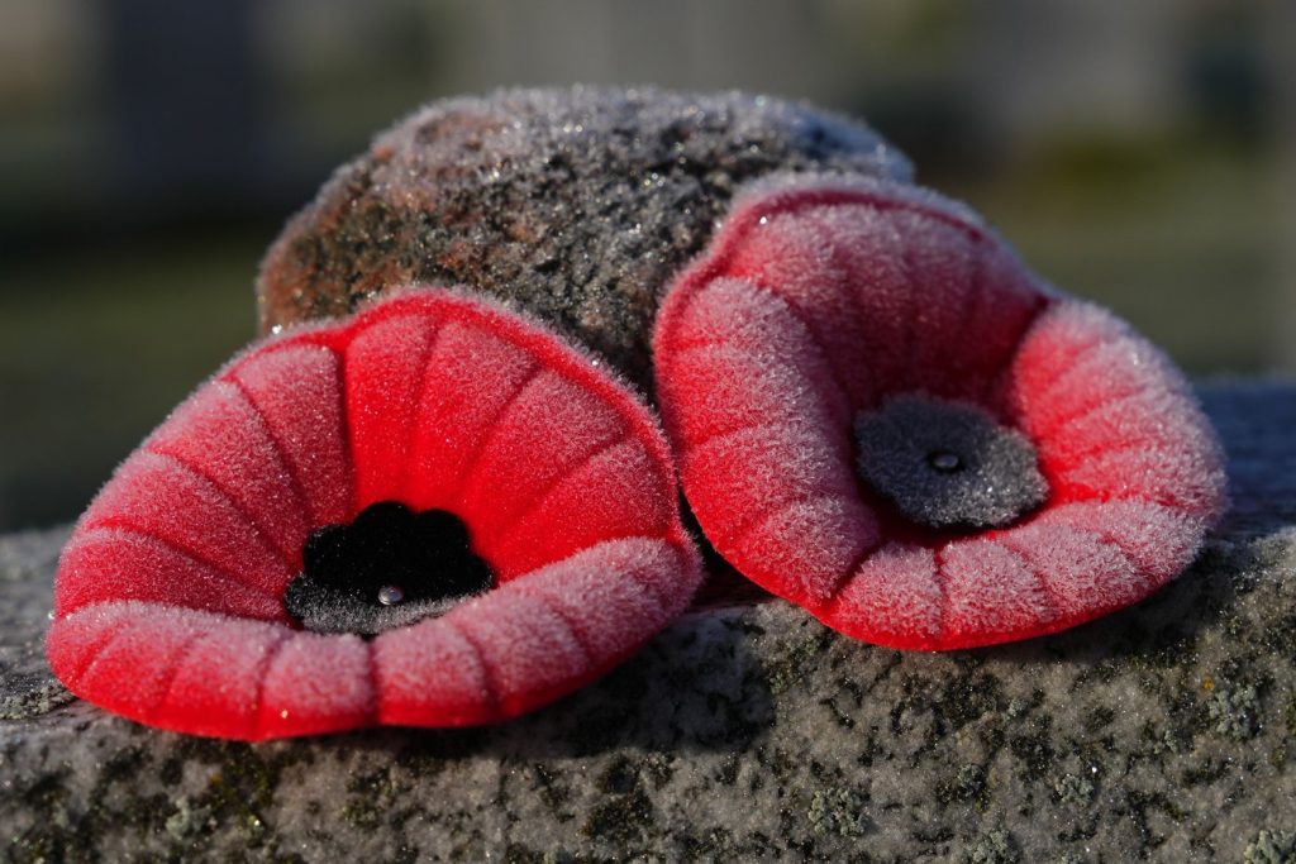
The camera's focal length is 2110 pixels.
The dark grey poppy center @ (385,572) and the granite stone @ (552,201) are 3.1 centimeters apart.
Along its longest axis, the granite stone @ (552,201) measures 4.6 centimeters.
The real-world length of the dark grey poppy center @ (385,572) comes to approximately 1.2 centimeters.
